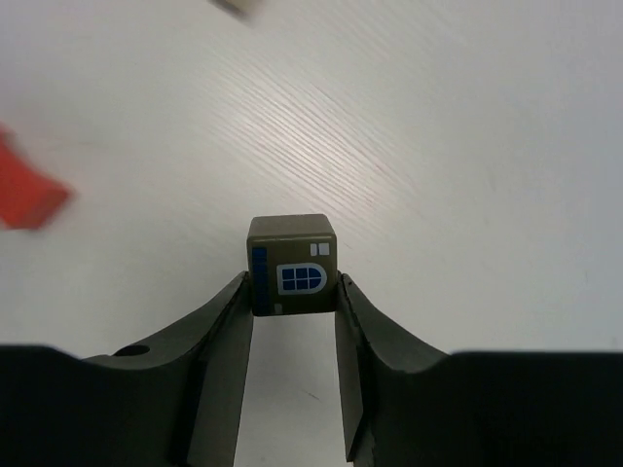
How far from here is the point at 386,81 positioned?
22.6 cm

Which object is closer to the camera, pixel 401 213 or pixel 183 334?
pixel 183 334

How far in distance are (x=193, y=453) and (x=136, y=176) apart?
0.590 ft

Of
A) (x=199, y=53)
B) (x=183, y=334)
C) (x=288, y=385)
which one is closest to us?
(x=183, y=334)

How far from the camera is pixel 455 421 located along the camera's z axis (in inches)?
1.47

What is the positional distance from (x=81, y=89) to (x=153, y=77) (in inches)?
1.58

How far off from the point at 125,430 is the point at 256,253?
0.076 m

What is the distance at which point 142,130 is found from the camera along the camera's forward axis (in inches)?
8.48

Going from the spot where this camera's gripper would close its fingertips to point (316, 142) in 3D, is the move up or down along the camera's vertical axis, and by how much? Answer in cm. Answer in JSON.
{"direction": "up", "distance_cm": 7.4}

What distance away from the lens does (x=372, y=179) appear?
0.230 m

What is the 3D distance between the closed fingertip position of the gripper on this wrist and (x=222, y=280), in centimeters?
9.0

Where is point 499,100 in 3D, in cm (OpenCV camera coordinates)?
(11.6, -8.6, 23.3)

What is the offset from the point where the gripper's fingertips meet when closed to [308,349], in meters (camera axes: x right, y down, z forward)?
(0.004, 0.051, 0.085)

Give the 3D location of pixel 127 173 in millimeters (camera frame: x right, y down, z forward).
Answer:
(-106, -38, 216)

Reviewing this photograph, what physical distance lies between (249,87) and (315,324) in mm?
146

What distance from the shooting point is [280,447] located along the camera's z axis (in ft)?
0.781

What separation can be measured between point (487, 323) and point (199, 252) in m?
0.186

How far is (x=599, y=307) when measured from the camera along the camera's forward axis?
0.823ft

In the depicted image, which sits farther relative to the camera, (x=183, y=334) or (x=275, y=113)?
(x=275, y=113)

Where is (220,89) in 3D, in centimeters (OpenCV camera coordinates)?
(-5.2, -8.6, 21.7)

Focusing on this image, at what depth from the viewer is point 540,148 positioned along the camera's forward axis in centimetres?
23.8

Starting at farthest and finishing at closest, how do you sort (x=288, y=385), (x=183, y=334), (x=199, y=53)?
(x=288, y=385) > (x=199, y=53) > (x=183, y=334)

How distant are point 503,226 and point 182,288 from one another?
0.202m

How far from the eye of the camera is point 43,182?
20.3 cm

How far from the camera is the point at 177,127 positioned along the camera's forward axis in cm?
21.7

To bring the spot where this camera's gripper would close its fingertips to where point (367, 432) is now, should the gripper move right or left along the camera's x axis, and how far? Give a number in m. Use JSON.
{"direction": "right", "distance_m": 0.017}
